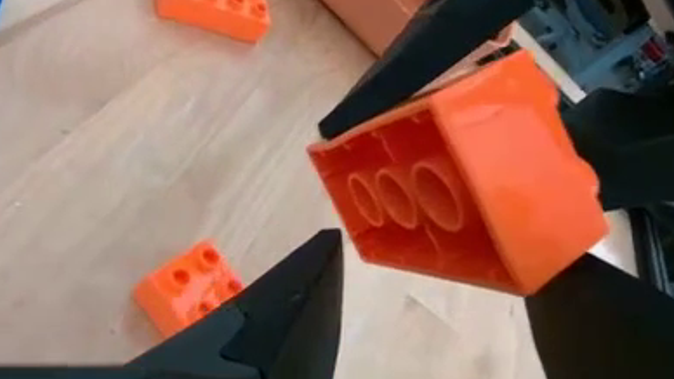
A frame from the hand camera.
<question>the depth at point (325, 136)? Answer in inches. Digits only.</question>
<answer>4.9</answer>
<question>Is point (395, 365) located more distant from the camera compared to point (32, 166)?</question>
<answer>Yes</answer>
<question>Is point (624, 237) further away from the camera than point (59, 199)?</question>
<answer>Yes</answer>
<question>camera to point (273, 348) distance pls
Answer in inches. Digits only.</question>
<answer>2.5</answer>
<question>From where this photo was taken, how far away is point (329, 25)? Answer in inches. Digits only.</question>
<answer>16.4</answer>
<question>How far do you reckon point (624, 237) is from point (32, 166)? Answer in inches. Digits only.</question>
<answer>21.1</answer>
